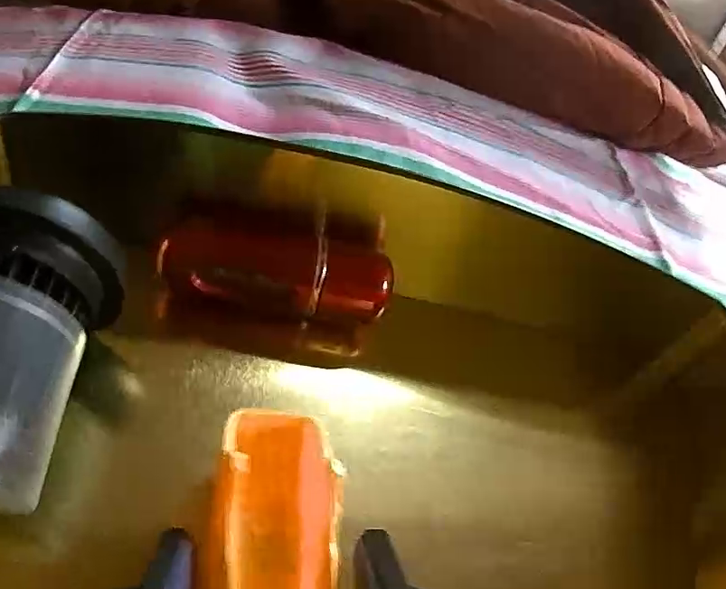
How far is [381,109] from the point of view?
278mm

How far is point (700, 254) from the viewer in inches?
12.87

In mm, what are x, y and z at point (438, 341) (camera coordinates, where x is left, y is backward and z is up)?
(-26, -191, -16)

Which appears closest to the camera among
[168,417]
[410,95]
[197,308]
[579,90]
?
[168,417]

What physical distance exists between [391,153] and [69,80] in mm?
158

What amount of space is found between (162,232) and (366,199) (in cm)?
6.5

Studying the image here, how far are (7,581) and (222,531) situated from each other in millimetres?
61

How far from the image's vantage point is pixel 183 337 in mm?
161

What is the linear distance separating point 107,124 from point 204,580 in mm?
122

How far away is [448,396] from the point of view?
179mm

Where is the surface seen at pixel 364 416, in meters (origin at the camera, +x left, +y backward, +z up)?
(-0.001, -0.164, -0.036)

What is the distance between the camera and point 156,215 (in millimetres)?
164

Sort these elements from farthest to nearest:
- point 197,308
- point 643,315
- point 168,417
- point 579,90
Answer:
point 579,90 > point 643,315 > point 197,308 > point 168,417

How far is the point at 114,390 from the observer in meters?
0.143

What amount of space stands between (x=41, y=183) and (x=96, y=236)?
54 mm

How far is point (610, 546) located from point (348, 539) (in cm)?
9.7

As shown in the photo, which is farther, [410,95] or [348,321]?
[410,95]

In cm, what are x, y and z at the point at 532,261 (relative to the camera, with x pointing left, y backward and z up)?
(-5.8, -18.5, 1.3)

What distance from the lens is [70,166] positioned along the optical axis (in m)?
0.147

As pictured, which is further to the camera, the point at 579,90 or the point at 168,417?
the point at 579,90

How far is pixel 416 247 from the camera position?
0.182 metres

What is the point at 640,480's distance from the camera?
186mm

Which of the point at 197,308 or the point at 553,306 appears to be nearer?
the point at 197,308
